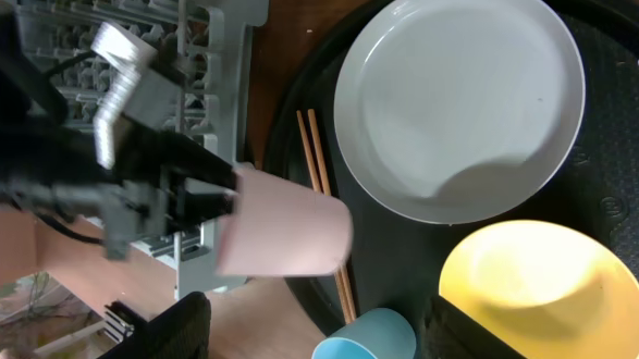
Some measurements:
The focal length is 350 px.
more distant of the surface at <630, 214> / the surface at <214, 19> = surface at <214, 19>
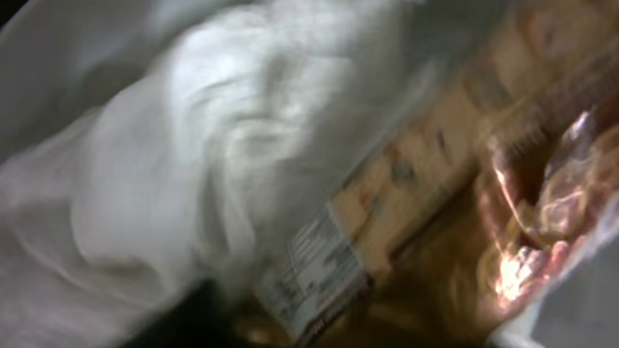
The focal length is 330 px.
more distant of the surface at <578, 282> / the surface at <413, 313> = surface at <578, 282>
